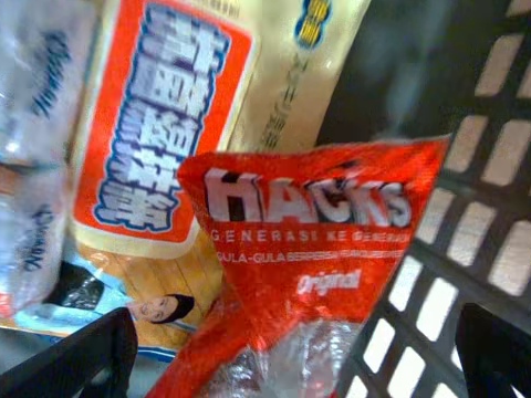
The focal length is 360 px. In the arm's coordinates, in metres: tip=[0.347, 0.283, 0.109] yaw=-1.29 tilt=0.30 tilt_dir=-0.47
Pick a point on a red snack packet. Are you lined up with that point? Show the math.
Red snack packet: at (309, 216)
Spot straight below the gripper: (281, 284)
Offset right in the image ≈ 0.011 m
Offset up in the image ≈ 0.021 m
Image right, in the arm's axes = (cos(yaw), sin(yaw)) = (cos(-1.29), sin(-1.29)) = (0.277, -0.961)
Image up, in the arm's axes = (-sin(yaw), cos(yaw)) = (0.961, 0.277)
Move = offset right × image right + offset up × image up = 0.011 × (0.277, -0.961) + 0.021 × (0.961, 0.277) = (0.023, -0.005) m
New position = tip + move = (0.347, 0.283) + (0.023, -0.005) = (0.370, 0.278) m
Distance to move = √(0.023² + (-0.005)²) = 0.024 m
Lined up (within 0.02 m)? 0.024 ≥ 0.02, so no
